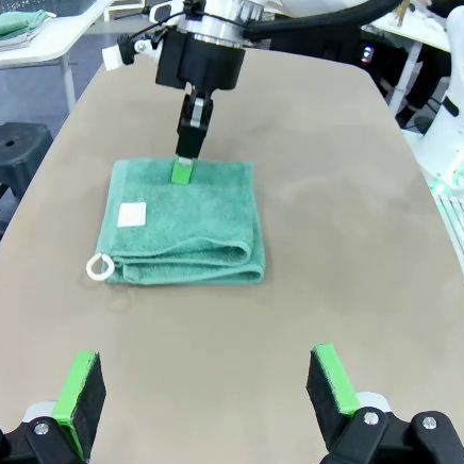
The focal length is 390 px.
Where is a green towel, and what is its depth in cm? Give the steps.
Pixel: (200, 236)
Endpoints: (103, 221), (259, 221)
Size in the image = 259 - 103 = 156 px
Real size ~ 17.5 cm
Depth = focal length * real size / size in the image = 390 * 17.5 / 156 = 43.8 cm
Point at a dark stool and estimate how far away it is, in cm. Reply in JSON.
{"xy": [9, 156], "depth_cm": 121.8}
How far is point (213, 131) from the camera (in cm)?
58.4
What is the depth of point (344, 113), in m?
0.657
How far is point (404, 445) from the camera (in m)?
0.085
